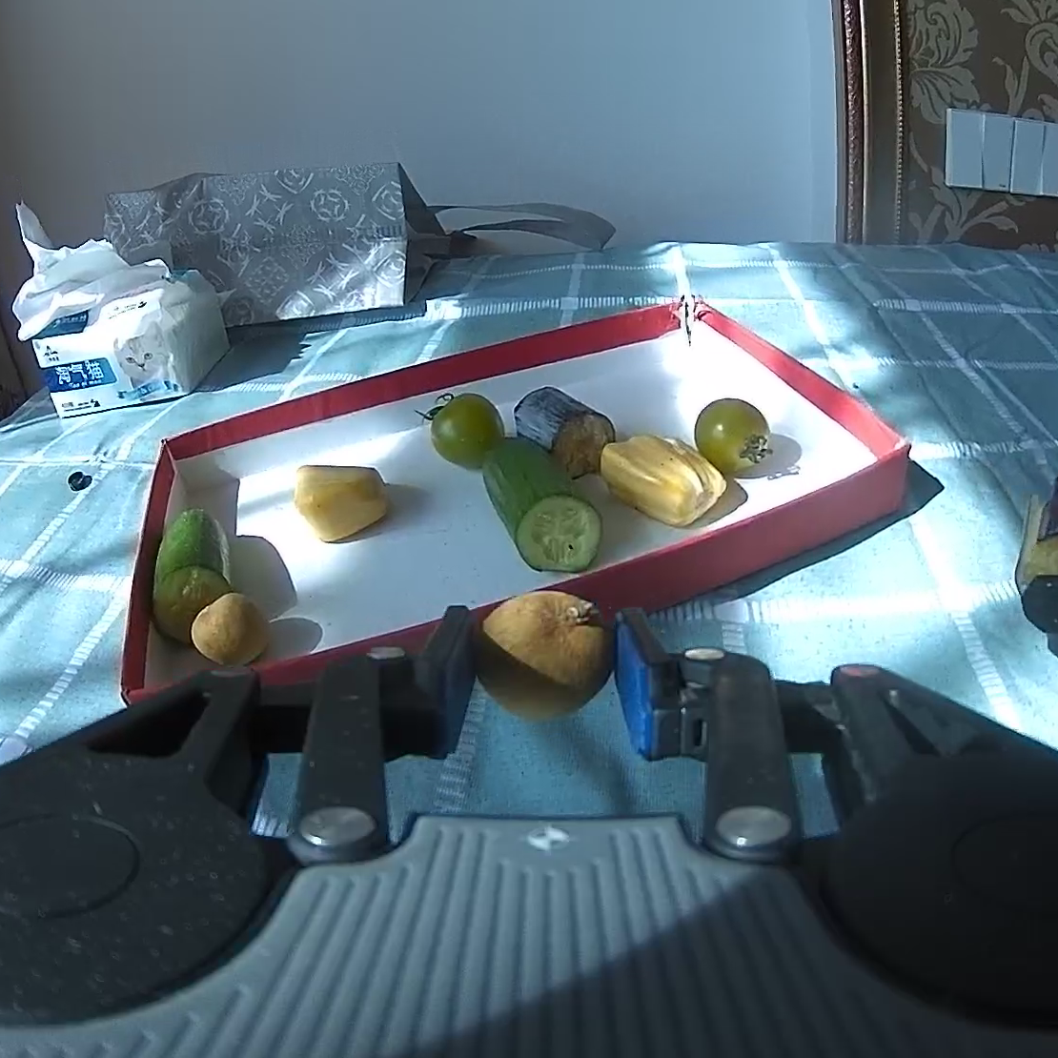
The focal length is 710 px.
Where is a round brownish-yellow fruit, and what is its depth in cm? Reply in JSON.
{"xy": [545, 646], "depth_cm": 13.7}
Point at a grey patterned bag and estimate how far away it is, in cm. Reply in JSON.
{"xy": [301, 242], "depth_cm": 54.2}
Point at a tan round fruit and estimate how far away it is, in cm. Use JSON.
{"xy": [227, 629], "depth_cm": 23.0}
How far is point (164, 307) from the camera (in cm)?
44.5
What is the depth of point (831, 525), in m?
0.269
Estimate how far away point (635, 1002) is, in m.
0.039
